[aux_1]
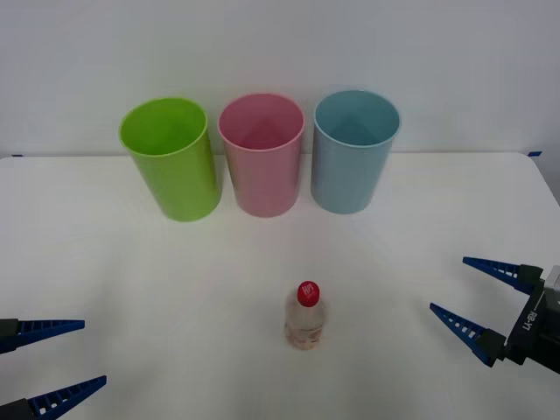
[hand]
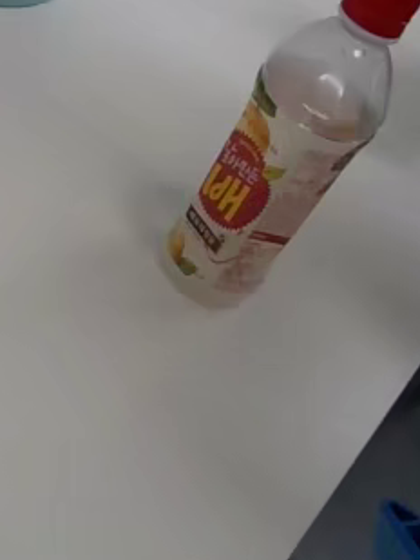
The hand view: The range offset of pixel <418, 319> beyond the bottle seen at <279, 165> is 6 inches.
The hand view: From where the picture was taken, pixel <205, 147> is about 20 inches away.
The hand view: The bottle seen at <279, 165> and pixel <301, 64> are 2 inches apart.
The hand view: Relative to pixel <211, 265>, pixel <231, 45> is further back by 9 inches.
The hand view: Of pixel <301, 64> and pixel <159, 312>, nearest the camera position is pixel <301, 64>.
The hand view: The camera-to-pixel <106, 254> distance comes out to 16 inches.
